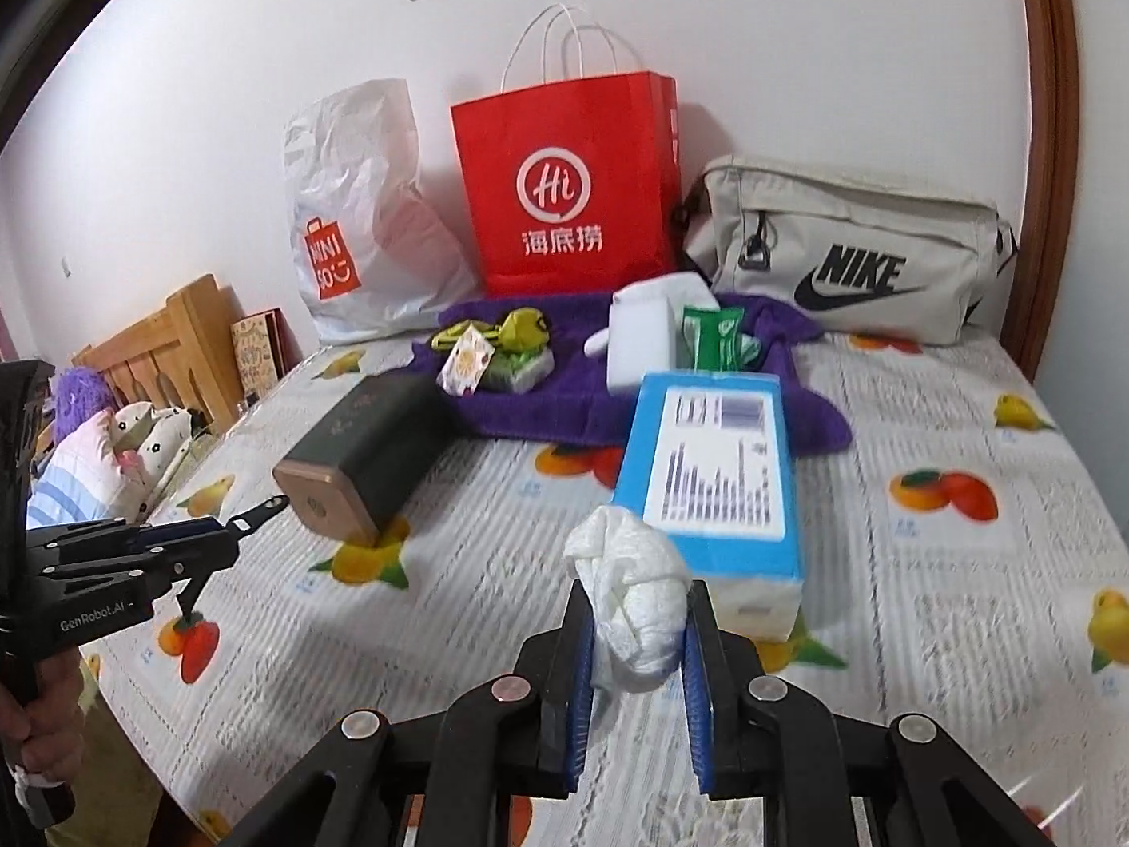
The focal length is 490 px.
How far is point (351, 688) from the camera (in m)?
0.215
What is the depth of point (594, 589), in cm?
10.9
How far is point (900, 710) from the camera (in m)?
0.189
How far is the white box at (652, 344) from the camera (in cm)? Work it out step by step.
Actual size ≈ 5.5 cm
Endpoints: (608, 344), (677, 344)
Apparent size = 677 − 608 = 69 px
Distance from the camera = focal length × actual size ÷ apparent size = 490 × 5.5 ÷ 69 = 39.1 cm
